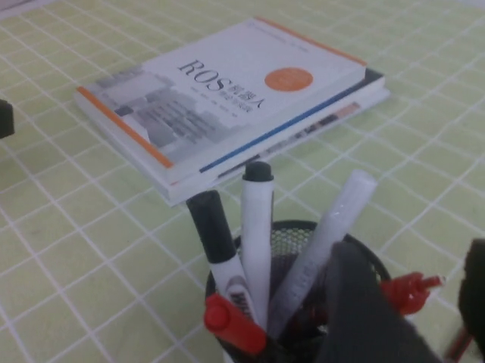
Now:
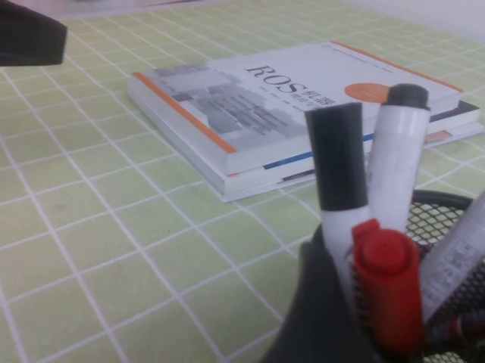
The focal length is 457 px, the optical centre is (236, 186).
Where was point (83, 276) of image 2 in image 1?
[66, 292]
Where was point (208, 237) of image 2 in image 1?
[160, 240]
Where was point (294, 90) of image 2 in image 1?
[221, 86]
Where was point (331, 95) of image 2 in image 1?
[253, 88]
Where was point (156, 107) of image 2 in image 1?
[102, 122]
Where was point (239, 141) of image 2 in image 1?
[175, 153]
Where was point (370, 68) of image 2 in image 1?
[290, 49]
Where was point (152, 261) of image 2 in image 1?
[118, 270]
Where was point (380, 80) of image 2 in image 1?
[296, 62]
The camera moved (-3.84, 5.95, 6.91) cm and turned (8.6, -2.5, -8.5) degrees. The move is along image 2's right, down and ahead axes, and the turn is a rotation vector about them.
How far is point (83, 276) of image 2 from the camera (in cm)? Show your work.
Match in image 1: (66, 292)
Lens distortion: small
With the camera's turn undone = (66, 292) rotated by (-8.6, 2.5, 8.5) degrees = (62, 339)
Shift in y = 339 - 276 = 63 px
Pixels from centre = 339 - 186 = 153 px
Depth = (focal length * move down - pixels from centre * move ahead) / shift = (457 * 5.95 - 153 * 6.91) / 63 = (2719.15 - 1057.23) / 63 = 1661.92 / 63 = 26.4 cm
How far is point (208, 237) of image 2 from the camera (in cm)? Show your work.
Match in image 1: (160, 240)
Lens distortion: small
With the camera's turn undone = (160, 240) rotated by (-8.6, 2.5, 8.5) degrees = (166, 300)
Shift in y = 300 - 237 = 63 px
Pixels from centre = 300 - 186 = 114 px
Depth = (focal length * move down - pixels from centre * move ahead) / shift = (457 * 5.95 - 114 * 6.91) / 63 = (2719.15 - 787.74) / 63 = 1931.41 / 63 = 30.7 cm
